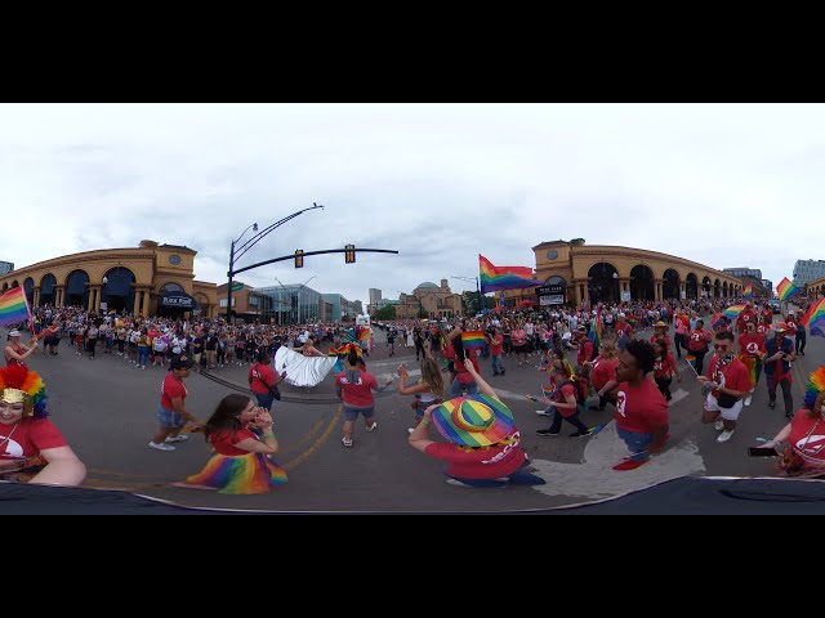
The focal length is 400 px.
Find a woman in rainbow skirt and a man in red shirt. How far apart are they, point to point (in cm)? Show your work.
Woman in rainbow skirt: pixel (239, 449), depth ≈ 465.7 cm
Man in red shirt: pixel (640, 406), depth ≈ 496.8 cm
Gap across the image ≈ 489.3 cm
Depth gap = 496.8 - 465.7 = 31.1 cm
Distance = sqrt(gap across the image^2 + depth gap^2) = sqrt(489.3^2 + 31.1^2) = 490.3 cm
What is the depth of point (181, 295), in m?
6.779
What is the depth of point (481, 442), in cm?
468.6
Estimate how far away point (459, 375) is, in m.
5.780
